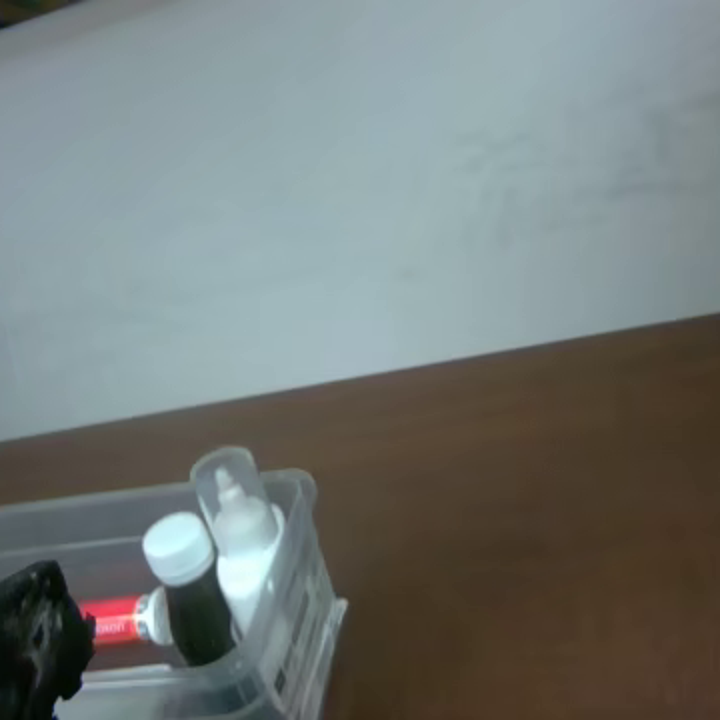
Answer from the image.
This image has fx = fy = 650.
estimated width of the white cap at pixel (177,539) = 29 mm
